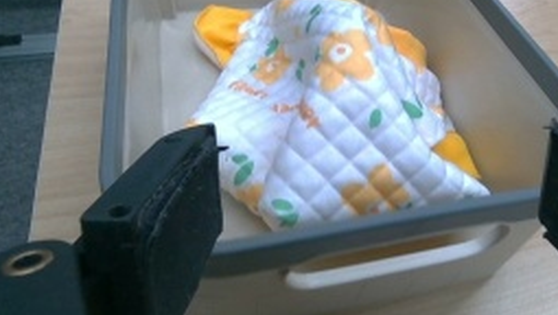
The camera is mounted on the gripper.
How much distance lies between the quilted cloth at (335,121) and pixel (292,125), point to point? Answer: about 1.8 centimeters
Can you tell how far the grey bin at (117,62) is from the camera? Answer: about 19.4 centimeters
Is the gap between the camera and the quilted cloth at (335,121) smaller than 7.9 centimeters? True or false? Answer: false
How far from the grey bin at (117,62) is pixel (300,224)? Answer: about 9.7 centimeters
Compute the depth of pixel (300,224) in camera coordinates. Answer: about 18.0 centimeters
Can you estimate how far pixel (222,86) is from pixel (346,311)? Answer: about 14.2 centimeters
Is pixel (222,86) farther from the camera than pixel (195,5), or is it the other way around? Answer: pixel (195,5)
